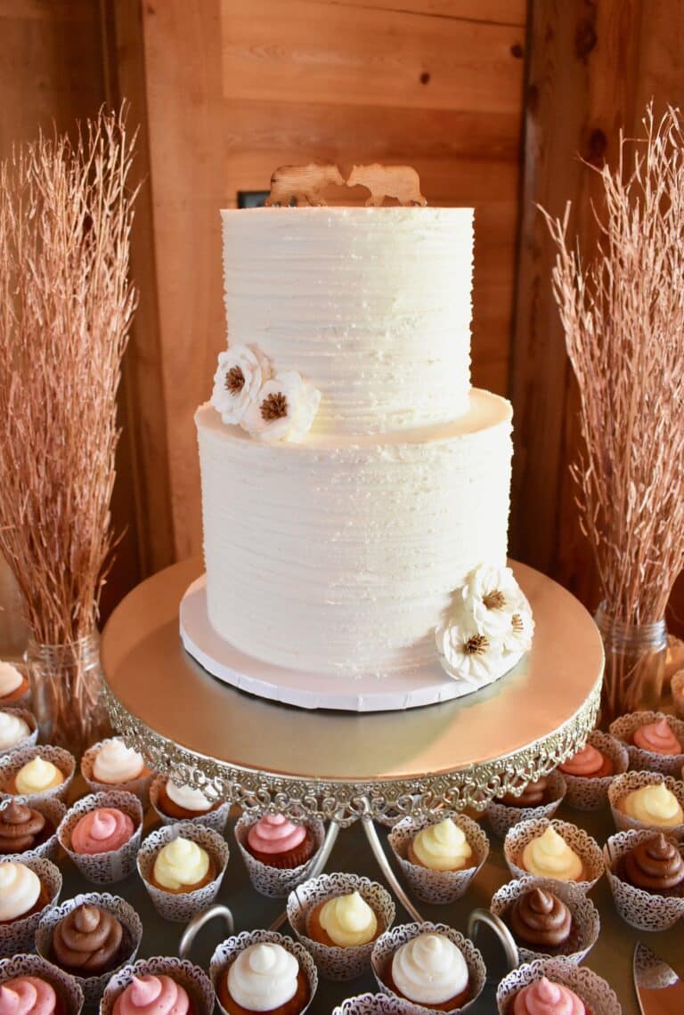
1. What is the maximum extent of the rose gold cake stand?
309mm
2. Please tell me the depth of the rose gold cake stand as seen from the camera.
891mm
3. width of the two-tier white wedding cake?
198mm
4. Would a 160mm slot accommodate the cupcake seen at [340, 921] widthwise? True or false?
True
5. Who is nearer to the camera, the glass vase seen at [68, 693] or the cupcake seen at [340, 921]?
The cupcake
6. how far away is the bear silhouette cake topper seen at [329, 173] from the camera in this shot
951mm
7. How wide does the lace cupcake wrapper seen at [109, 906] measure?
76mm
